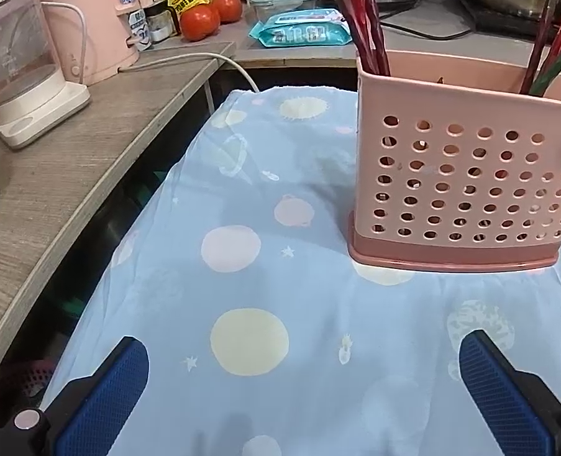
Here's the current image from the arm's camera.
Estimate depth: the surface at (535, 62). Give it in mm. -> ~207 mm.
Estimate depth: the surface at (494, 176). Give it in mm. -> ~213 mm.
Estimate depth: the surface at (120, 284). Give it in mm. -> ~294 mm.
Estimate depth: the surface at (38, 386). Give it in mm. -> ~459 mm.
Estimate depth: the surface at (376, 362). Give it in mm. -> ~230 mm.
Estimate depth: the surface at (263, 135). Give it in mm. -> ~420 mm.
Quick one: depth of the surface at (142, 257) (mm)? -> ~311 mm.
